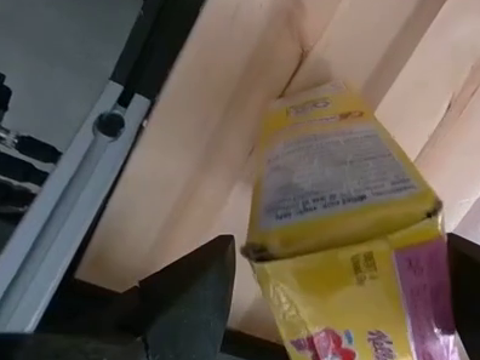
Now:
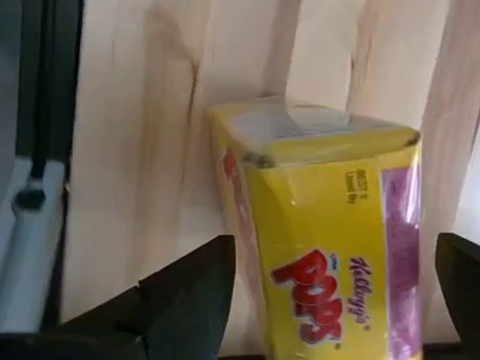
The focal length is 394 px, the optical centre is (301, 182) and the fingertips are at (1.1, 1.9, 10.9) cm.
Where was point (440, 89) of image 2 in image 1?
out of view
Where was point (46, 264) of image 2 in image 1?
[105, 190]
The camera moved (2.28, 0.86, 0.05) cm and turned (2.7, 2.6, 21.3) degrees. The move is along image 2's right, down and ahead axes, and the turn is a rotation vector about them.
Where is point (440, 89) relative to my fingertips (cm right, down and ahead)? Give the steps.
Match in image 1: out of view, so can't triangulate
Depth ≈ 23.4 cm
Right of the camera = (x − centre x) × depth ÷ focal length = (440 − 301) × 23.4 ÷ 394 = 8.3 cm
Down from the camera = (y − centre y) × depth ÷ focal length = (89 − 182) × 23.4 ÷ 394 = -5.5 cm
From the fingertips = (right, down, depth) − fingertips = (8.3, -5.5, 23.4) − (1.1, 1.9, 10.9) = (7.2, -7.4, 12.5) cm
Would closing now pinch that exact spot? no
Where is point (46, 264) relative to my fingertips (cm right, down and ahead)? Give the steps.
Match in image 1: (105, 190)
Lens distortion: small
Corrected for the turn = (105, 190) rotated by (-2.7, -2.6, -21.3) degrees = (102, 285)
Shift in x = 102 − 46 = 56 px
Pixels from centre = 102 − 301 = -199 px
Depth = (focal length × move right − pixels from centre × move ahead) ÷ shift = (394 × 2.28 − (-199) × 0.05) ÷ 56 = (898.32 − (-9.95)) ÷ 56 = 908.27 ÷ 56 = 16.2 cm
Right of the camera = (x − centre x) × depth ÷ focal length = (46 − 301) × 16.2 ÷ 394 = -10.5 cm
Down from the camera = (y − centre y) × depth ÷ focal length = (264 − 182) × 16.2 ÷ 394 = 3.4 cm
From the fingertips = (right, down, depth) − fingertips = (-10.5, 3.4, 16.2) − (1.1, 1.9, 10.9) = (-11.6, 1.5, 5.3) cm
Would closing now pinch that exact spot? no
